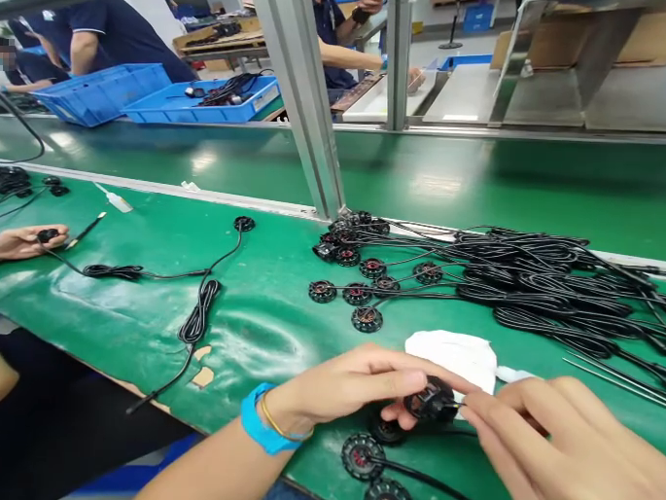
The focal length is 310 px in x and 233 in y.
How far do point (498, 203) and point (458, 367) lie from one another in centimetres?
53.0

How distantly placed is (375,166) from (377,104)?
566mm

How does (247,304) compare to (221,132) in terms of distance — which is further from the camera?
(221,132)

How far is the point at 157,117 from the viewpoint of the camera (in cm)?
100.4

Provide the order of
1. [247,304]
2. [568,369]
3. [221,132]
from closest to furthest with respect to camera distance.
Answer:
[568,369] → [247,304] → [221,132]

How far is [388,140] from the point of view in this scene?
758 mm

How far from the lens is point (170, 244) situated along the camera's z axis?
0.563 metres

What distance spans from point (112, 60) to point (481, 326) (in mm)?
2070

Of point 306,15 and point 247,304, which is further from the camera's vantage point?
point 247,304

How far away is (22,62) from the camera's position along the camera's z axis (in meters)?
1.669

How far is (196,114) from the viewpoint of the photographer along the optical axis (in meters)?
0.959

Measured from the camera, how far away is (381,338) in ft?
1.317

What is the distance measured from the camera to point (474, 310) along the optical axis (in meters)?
0.409

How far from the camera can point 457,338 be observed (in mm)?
375

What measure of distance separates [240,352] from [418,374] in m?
0.244

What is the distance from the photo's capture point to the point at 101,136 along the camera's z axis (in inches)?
49.92

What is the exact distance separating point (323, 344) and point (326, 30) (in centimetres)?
138.0

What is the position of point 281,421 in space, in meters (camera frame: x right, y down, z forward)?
(-0.044, 0.188, 0.285)

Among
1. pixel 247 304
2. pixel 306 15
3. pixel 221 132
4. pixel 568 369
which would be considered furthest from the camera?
pixel 221 132

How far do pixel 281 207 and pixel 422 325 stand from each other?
0.370m

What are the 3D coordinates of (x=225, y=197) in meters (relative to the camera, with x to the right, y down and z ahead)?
(-0.240, -0.154, 0.650)

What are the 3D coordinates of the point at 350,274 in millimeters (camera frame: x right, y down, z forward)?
(25, 46, 472)

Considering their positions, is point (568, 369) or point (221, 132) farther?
point (221, 132)
